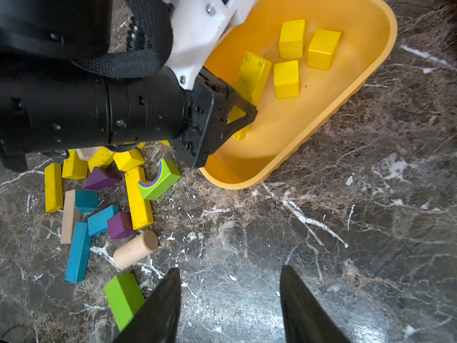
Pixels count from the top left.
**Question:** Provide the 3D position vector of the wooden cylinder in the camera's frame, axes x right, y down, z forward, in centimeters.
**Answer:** (-13.1, 11.4, 28.1)

